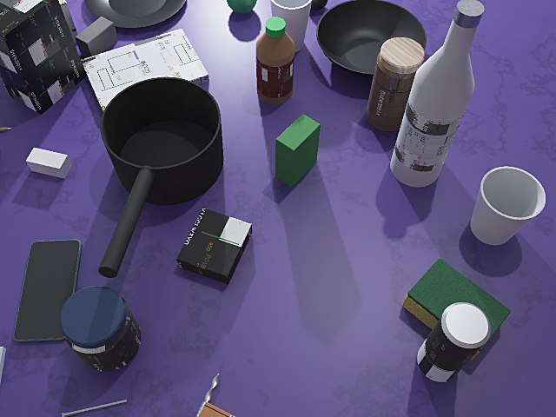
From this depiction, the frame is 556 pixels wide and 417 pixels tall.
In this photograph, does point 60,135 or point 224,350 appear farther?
point 60,135

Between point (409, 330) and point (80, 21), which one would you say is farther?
point (80, 21)

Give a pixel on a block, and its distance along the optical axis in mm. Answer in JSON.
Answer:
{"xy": [49, 162], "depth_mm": 877}

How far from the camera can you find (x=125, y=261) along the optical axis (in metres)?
0.820

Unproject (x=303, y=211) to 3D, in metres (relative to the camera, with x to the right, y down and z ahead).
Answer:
(0.038, 0.004, 0.867)

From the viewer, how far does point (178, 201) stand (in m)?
0.864

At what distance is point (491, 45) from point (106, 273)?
784mm

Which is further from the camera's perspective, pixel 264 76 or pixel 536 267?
pixel 264 76

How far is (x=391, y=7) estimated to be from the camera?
41.23 inches

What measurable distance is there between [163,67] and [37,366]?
521mm

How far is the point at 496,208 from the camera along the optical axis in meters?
0.859

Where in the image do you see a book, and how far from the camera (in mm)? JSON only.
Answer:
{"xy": [143, 64], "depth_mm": 1003}

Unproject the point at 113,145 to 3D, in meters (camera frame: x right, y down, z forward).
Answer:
(-0.247, -0.094, 0.881)

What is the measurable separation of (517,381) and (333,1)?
74.6 centimetres

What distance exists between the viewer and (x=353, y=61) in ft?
3.372

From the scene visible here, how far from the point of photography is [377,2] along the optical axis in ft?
3.448

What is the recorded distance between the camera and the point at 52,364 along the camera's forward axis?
29.21 inches

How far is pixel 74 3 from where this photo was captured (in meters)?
1.108

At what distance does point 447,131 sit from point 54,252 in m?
0.562
